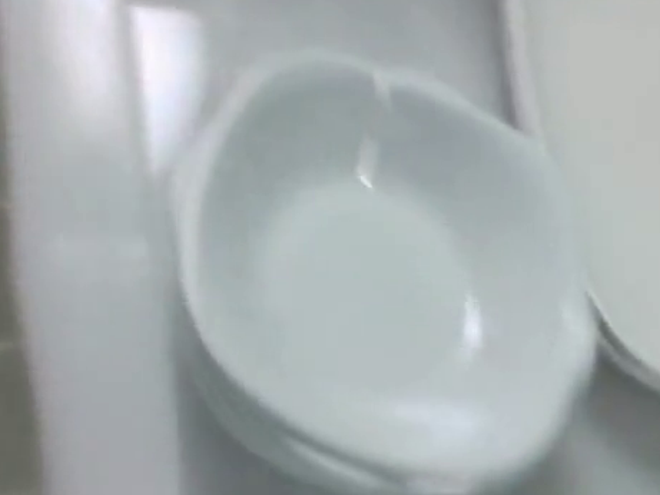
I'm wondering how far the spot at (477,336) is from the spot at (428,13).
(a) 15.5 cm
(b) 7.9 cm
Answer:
a
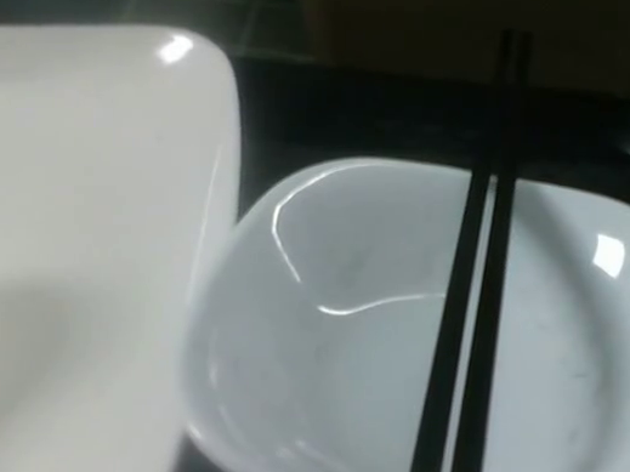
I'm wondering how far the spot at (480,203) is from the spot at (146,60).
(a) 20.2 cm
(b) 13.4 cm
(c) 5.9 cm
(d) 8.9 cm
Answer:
b
